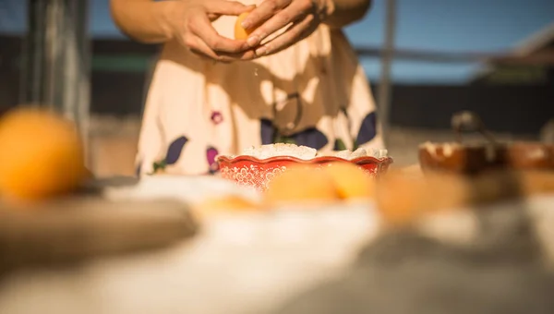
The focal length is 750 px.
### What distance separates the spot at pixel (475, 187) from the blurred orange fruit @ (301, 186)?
roughly 19.1 centimeters

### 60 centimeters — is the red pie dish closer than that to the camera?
no

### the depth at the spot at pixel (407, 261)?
roughly 73.3 centimeters

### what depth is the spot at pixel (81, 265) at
roughly 69.0 centimeters

